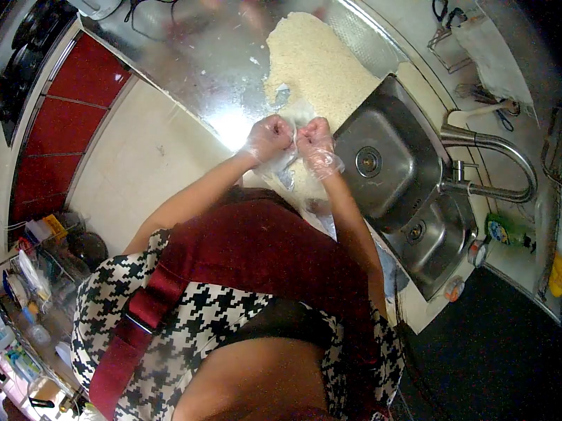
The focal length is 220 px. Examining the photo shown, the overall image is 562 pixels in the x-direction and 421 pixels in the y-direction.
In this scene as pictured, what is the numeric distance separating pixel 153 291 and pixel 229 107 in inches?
17.62

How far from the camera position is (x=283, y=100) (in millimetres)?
472

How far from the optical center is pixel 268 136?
381 mm

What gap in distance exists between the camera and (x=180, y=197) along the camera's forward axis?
33.1 centimetres

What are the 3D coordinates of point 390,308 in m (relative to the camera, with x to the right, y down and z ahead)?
(0.381, 0.332, 0.618)

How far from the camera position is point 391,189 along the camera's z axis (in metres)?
0.747

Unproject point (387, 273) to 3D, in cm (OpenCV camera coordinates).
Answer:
(32.8, 18.9, 58.7)

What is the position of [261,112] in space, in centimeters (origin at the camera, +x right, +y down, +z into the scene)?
(-4.1, -23.1, 47.2)

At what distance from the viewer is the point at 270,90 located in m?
0.464

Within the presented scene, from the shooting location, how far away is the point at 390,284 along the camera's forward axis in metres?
0.597

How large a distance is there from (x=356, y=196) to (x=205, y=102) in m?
0.580

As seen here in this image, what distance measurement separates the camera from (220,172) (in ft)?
1.171

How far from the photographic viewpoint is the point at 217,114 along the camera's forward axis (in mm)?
470

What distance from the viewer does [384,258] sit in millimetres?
580
